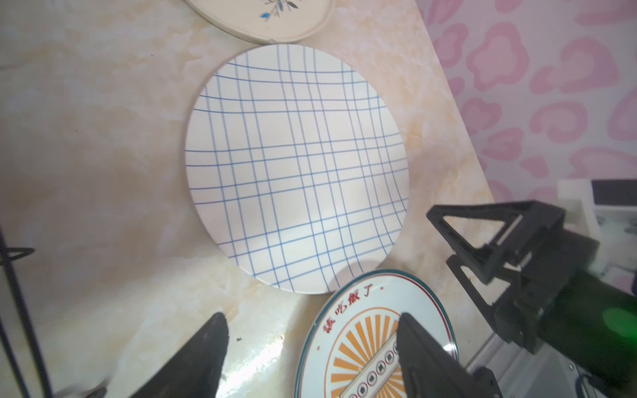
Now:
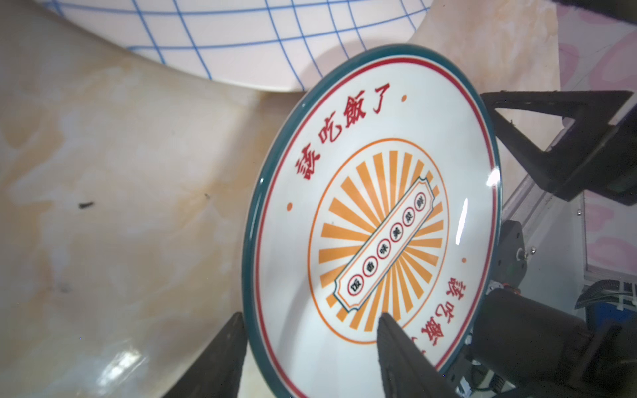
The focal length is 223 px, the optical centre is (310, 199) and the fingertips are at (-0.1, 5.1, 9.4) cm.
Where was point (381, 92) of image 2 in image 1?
[368, 288]
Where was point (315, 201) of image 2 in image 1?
[331, 344]
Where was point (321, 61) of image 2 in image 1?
[339, 276]
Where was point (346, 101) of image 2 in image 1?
[349, 295]
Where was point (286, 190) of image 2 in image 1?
[317, 339]
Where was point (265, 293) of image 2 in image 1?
out of view
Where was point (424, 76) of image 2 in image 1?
[392, 279]
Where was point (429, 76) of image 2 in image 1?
[395, 279]
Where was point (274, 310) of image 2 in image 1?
out of view
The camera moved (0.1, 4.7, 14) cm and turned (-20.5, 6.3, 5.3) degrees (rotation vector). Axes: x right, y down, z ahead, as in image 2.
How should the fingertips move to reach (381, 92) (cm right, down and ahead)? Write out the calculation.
In image 1: (368, 288)
Lens distortion: small, but non-square pixels can throw off triangulation
Estimated depth ≈ 11.7 cm
Right of the camera ≈ 3.8 cm
Down from the camera ≈ -5.2 cm
From the fingertips = (right, down, depth) - fingertips = (3.8, -5.2, 11.7) - (-0.1, 5.1, 9.4) = (3.9, -10.3, 2.3) cm
Between the fingers? no
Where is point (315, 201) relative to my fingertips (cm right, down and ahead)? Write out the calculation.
In image 1: (331, 344)
Lens distortion: small, but non-square pixels can throw off triangulation
Estimated depth ≈ 11.3 cm
Right of the camera = (x - centre x) * depth / focal length = (315 - 310) * 11.3 / 223 = 0.3 cm
Down from the camera = (y - centre y) * depth / focal length = (201 - 199) * 11.3 / 223 = 0.1 cm
From the fingertips = (right, down, depth) - fingertips = (0.3, 0.1, 11.3) - (-0.1, 5.1, 9.4) = (0.4, -5.0, 1.9) cm
Between the fingers? no
